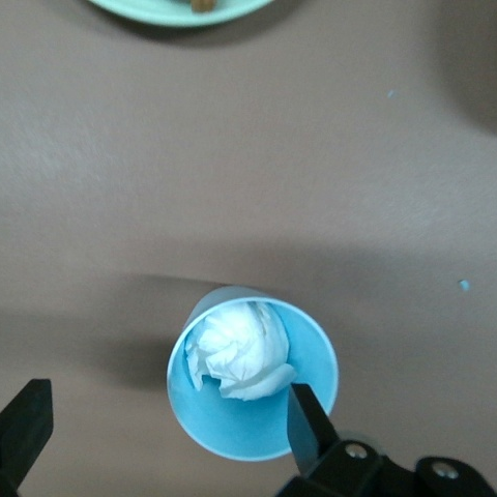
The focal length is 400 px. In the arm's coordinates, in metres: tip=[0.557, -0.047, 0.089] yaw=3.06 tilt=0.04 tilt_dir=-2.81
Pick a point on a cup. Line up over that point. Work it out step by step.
Cup: pixel (239, 430)
Where the gripper would land: (172, 378)
Gap right in the image ≈ 0.033 m
Gap up in the image ≈ -0.029 m
Image right, in the arm's axes = (cos(yaw), sin(yaw)) = (cos(3.06), sin(3.06)) = (-0.997, 0.082)
Image up, in the arm's axes = (-sin(yaw), cos(yaw)) = (-0.082, -0.997)
Move = gap right × image right + gap up × image up = 0.033 × (-0.997, 0.082) + (-0.029) × (-0.082, -0.997) = (-0.031, 0.032) m
New position = tip + move = (0.557, -0.047) + (-0.031, 0.032) = (0.526, -0.015) m
Length of the move = √((-0.031)² + 0.032²) = 0.045 m
Already lined up (within 0.02 m)? 0.045 ≥ 0.02, so no
